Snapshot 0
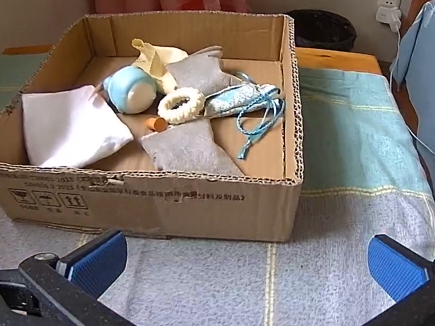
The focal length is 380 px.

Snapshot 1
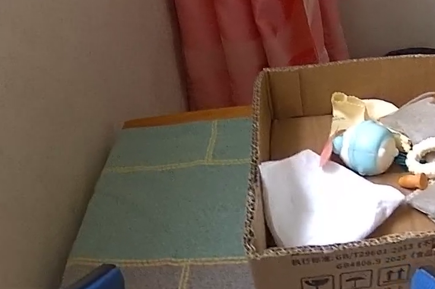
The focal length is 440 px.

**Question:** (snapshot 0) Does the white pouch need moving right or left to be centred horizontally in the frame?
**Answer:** right

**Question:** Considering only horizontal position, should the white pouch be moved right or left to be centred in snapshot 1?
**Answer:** left

